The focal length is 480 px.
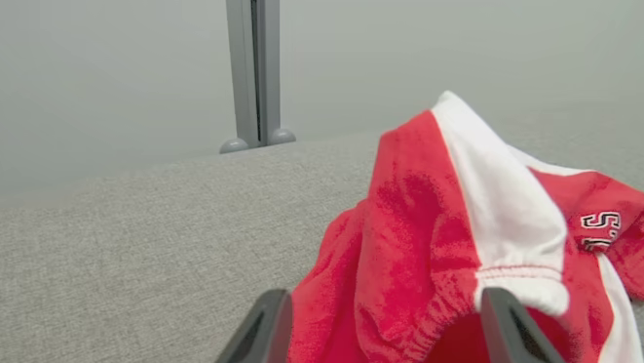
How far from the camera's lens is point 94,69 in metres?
0.588

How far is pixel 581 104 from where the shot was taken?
567 millimetres

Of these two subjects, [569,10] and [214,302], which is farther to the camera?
[569,10]

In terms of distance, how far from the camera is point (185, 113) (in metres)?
0.654

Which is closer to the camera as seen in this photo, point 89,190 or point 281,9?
point 89,190

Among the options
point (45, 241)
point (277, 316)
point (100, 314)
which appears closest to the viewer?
point (277, 316)

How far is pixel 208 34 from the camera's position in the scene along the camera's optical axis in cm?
62.4

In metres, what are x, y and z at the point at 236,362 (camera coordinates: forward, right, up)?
(0.084, -0.015, -0.032)

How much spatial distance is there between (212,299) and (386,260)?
0.377ft

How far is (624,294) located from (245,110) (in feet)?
1.864

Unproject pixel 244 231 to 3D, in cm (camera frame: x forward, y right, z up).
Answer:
(28.1, -4.3, -2.9)

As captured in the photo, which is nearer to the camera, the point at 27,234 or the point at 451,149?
the point at 451,149

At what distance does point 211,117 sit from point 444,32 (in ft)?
1.238

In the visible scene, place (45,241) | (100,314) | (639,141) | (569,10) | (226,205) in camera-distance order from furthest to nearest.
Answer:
(569,10)
(639,141)
(226,205)
(45,241)
(100,314)

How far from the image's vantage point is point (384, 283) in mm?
143

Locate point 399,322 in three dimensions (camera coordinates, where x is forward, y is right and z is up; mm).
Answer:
(136, 23, -41)

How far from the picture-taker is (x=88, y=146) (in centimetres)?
61.7

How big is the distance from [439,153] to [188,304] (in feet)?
0.459

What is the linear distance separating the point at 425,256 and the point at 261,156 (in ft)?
0.849

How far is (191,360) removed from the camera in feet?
0.649

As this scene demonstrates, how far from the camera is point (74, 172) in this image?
0.620 meters

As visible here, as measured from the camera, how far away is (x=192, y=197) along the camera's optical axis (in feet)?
1.058
